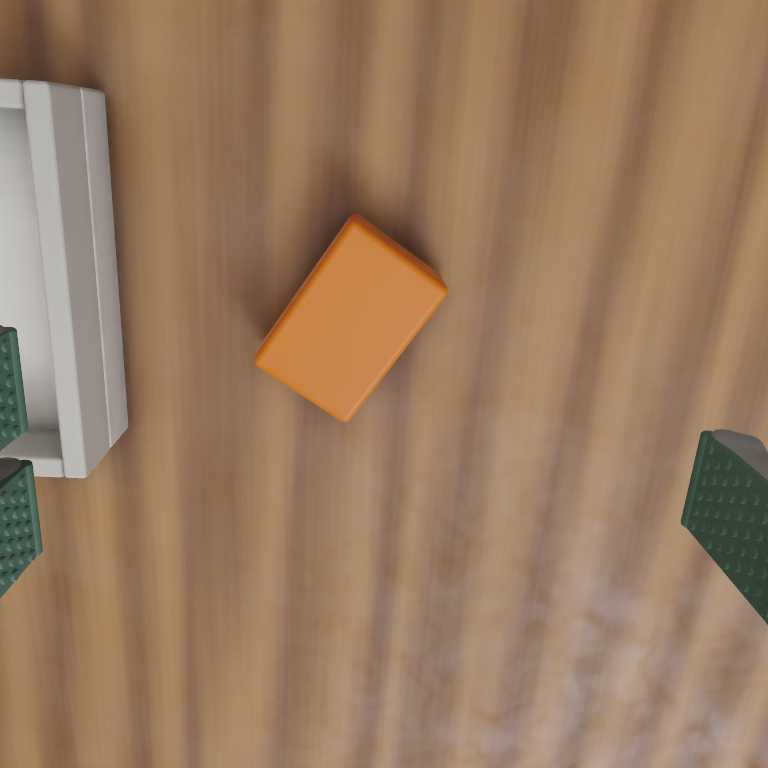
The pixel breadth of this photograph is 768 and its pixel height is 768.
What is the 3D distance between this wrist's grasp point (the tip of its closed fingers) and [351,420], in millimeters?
230

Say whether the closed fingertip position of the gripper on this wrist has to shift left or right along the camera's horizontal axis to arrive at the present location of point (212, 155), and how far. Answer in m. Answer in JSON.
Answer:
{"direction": "left", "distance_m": 0.082}

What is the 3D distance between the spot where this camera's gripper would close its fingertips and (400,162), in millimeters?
226

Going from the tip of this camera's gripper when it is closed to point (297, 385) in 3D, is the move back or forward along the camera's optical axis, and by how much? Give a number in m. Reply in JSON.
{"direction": "forward", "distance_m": 0.185}

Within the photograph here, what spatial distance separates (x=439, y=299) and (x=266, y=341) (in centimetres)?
8.9

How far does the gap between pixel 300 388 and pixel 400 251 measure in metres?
0.086

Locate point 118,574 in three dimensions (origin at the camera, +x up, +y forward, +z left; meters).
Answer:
(-0.119, 0.437, 0.166)

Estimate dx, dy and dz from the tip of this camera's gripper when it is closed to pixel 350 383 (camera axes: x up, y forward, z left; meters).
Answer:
(0.020, 0.185, 0.013)

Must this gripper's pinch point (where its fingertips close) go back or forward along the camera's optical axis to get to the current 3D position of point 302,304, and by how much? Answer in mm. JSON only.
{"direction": "forward", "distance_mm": 171}

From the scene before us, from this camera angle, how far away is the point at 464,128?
1.155ft

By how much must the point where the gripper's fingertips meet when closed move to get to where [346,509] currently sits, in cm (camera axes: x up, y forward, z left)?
(-5.7, 25.0, 1.8)

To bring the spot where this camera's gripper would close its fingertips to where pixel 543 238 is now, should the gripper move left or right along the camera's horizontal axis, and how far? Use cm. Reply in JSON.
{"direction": "right", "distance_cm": 8.9}

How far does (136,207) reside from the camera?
1.190 ft

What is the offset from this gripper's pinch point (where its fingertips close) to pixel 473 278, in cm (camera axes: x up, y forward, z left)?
(7.6, 20.3, -5.3)

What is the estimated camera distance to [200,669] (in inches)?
18.23

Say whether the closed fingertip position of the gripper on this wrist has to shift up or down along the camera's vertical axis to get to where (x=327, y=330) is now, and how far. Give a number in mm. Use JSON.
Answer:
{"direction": "up", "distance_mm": 46}

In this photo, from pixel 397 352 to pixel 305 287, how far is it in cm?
5.6

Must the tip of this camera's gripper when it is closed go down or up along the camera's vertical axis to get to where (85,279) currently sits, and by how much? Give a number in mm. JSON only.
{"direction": "up", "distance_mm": 69}

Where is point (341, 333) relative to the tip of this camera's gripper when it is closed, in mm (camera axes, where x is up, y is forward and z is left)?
(45, 176, 17)

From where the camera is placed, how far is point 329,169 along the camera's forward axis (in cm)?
35.8
